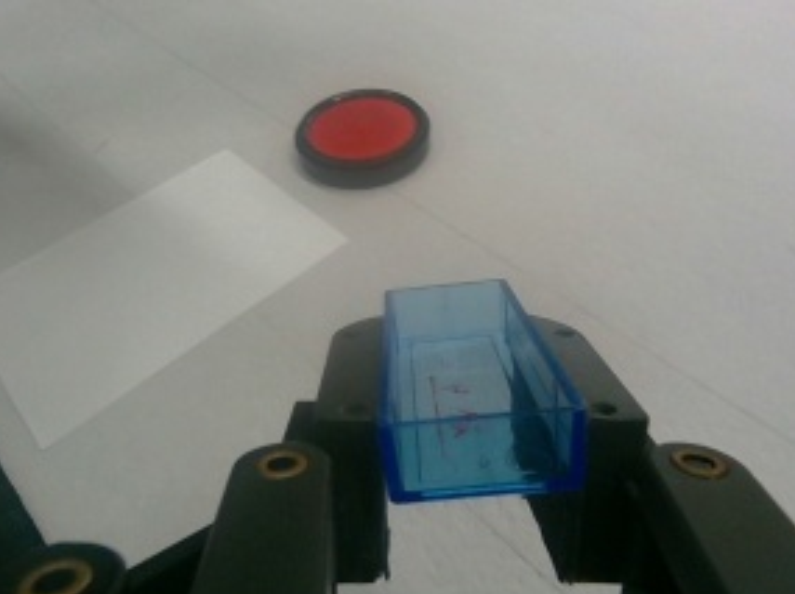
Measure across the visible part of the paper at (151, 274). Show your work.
Physical size: about 14.6 cm
Opposite edges: (0, 375), (278, 190)
Apparent size = sqrt((278 - 0)^2 + (375 - 190)^2) = 334 px
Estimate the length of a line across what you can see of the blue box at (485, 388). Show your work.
Physical size: about 2.5 cm
Opposite edges: (383, 396), (569, 383)
Apparent size = sqrt((569 - 383)^2 + (396 - 383)^2) = 186 px
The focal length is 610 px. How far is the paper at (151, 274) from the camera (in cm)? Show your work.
Depth = focal length * physical size / apparent size = 610 * 14.6 / 334 = 26.7 cm
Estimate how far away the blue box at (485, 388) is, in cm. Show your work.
Depth = focal length * physical size / apparent size = 610 * 2.5 / 186 = 8.2 cm
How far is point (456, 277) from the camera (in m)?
0.258
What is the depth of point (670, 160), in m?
0.294
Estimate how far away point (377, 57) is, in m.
0.374
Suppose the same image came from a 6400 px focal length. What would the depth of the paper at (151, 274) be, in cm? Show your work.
Depth = focal length * physical size / apparent size = 6400 * 14.6 / 334 = 279.8 cm
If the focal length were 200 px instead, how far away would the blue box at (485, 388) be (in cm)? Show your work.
Depth = focal length * physical size / apparent size = 200 * 2.5 / 186 = 2.7 cm
